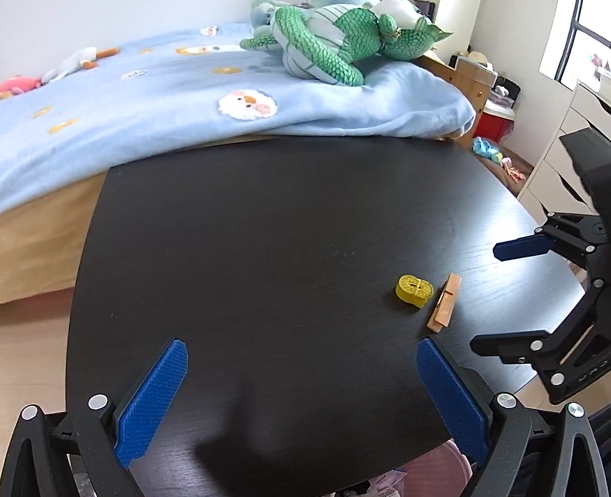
The estimated depth of point <114, 331> from the camera is 176 mm.
In this image, the depth of the yellow tape roll seen at <413, 290> is roughly 216 mm.
From the viewpoint of this photo, the pink bin seen at <415, 496> is 332 mm away.
Seen from the camera, the dark table seen at <276, 227> lies at a depth of 265 mm.
The distance from the camera to the wooden clothespin seen at <445, 303> is 211 mm.
In camera coordinates, point <211, 493> has a depth of 116 mm.
Measured from the camera, point <390, 223> is 285 mm away.
Seen from the camera, point <233, 436> lies at a depth of 143 mm.
